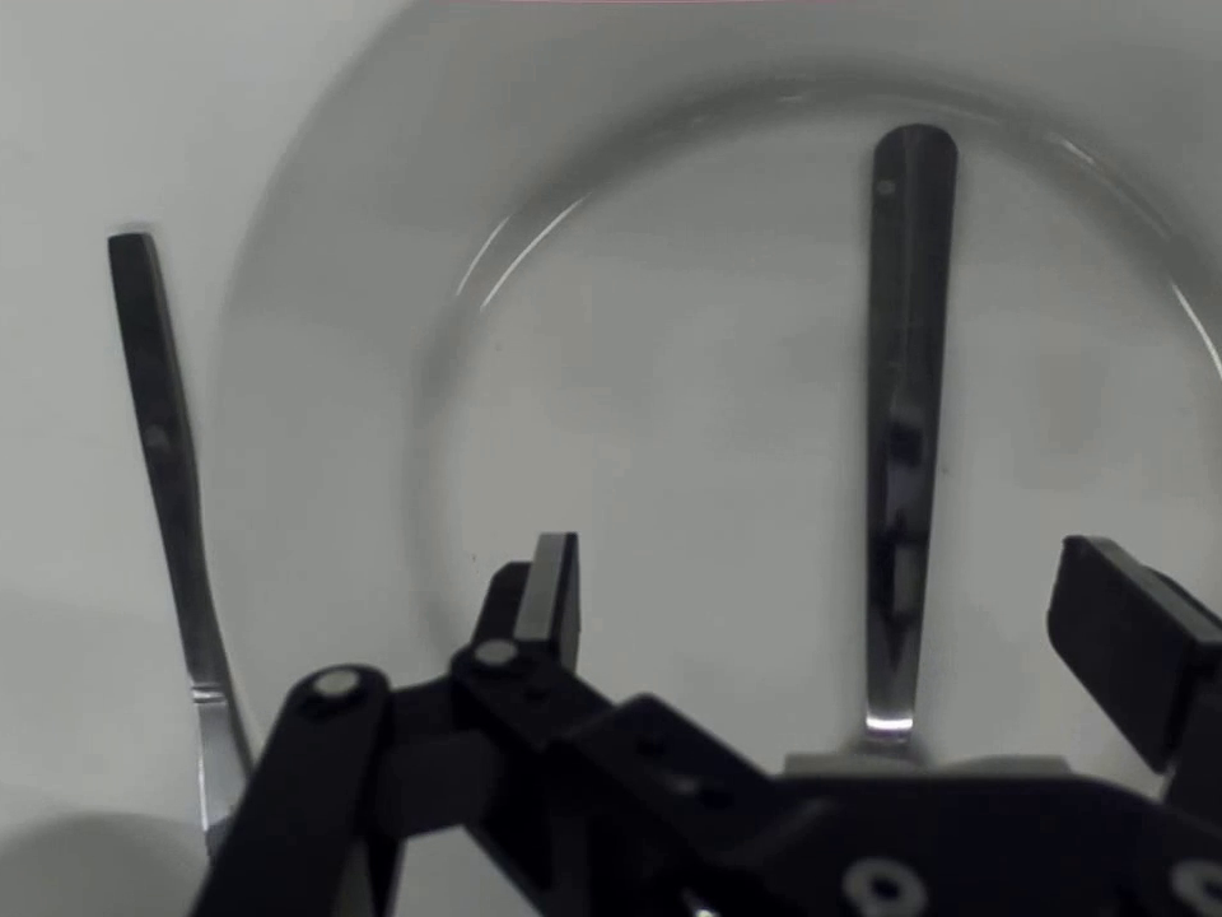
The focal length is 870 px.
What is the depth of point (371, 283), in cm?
19.3
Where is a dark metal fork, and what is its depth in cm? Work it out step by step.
Position in the image: (910, 355)
Opposite edges: (866, 436), (938, 441)
Size in pixels = sqrt((938 - 866)^2 + (441 - 436)^2) = 72 px
Physical size ≈ 1.5 cm
Depth = focal length * physical size / size in pixels = 870 * 1.5 / 72 = 18.1 cm
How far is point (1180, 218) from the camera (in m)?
0.166
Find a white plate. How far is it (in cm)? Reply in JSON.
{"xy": [654, 320], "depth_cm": 19.0}
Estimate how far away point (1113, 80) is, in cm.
16.0
